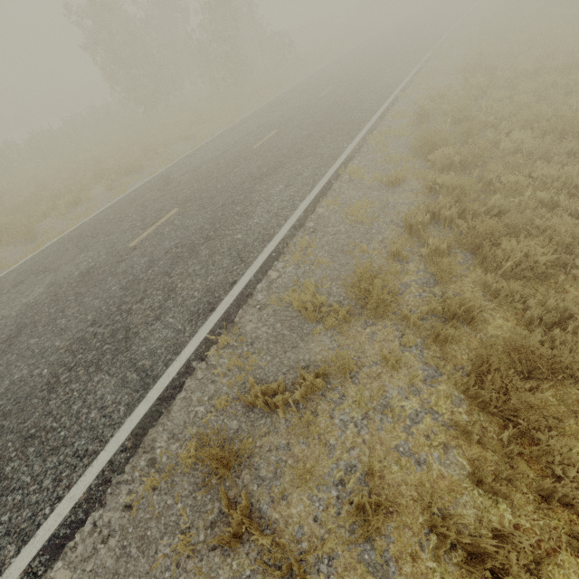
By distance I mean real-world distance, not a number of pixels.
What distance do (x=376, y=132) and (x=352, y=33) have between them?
26.5 m

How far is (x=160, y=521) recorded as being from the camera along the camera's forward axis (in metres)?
3.12

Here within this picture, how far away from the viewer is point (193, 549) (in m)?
2.89

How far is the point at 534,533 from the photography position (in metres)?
2.60

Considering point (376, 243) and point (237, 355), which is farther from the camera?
point (376, 243)

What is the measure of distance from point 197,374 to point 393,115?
1090cm

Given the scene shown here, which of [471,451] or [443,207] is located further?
[443,207]

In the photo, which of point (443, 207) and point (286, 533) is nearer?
point (286, 533)

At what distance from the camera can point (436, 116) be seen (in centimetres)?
960

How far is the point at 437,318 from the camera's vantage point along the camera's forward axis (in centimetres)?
418

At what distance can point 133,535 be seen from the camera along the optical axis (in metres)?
3.09

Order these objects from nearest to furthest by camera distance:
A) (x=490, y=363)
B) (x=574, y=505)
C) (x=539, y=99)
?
1. (x=574, y=505)
2. (x=490, y=363)
3. (x=539, y=99)

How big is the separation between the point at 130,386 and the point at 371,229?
16.8ft

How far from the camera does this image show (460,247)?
199 inches

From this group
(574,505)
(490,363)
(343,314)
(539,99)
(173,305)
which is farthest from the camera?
(539,99)

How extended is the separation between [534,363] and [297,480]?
295 cm

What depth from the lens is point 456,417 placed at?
3104 millimetres

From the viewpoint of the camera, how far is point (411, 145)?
8.45 metres

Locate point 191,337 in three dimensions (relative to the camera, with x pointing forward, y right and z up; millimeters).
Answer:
(4703, -1595, -786)

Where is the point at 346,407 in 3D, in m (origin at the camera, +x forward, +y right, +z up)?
(3.55, 0.69, -1.45)

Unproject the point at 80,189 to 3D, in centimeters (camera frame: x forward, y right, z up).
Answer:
(1193, -859, 412)

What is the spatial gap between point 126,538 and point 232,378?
1976mm

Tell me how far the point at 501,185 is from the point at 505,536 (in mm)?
5933
